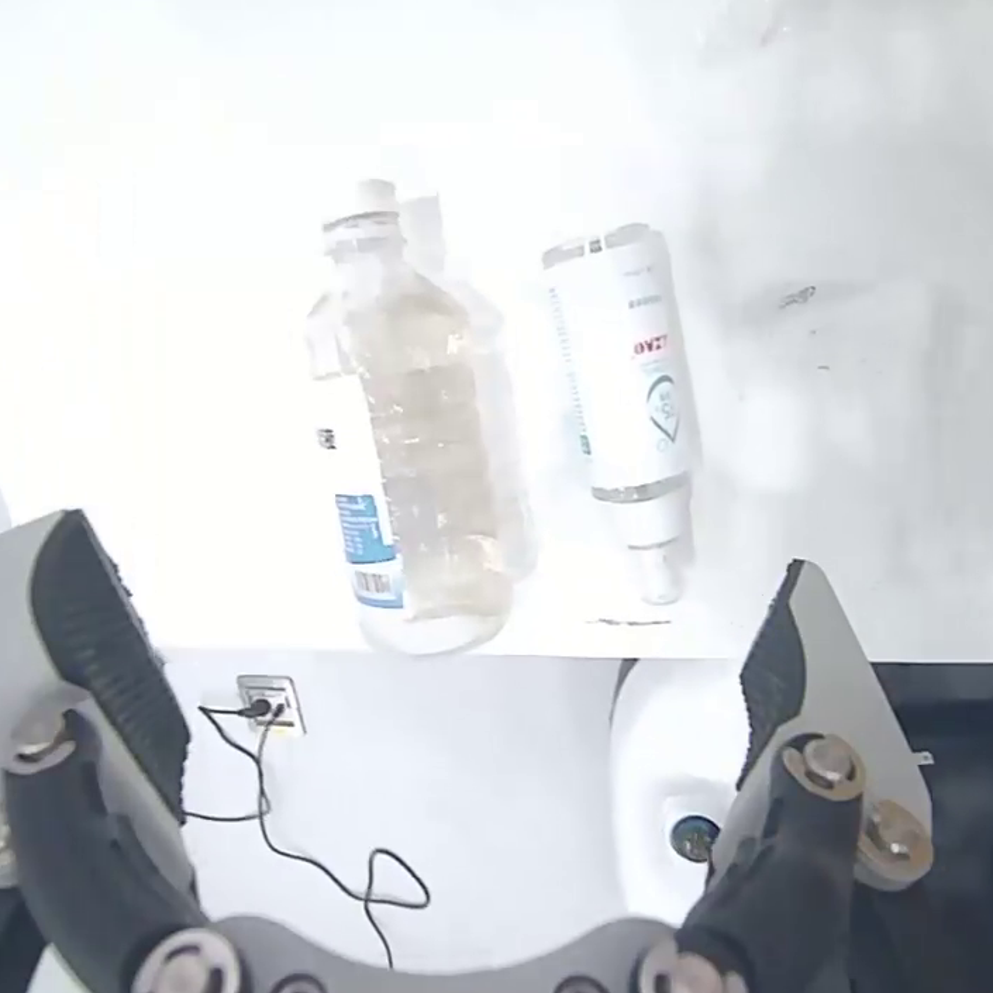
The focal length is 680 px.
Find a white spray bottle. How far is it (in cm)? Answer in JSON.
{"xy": [630, 375], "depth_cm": 23.5}
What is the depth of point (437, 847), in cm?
118.3
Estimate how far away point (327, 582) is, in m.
0.347
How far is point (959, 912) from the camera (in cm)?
58.5
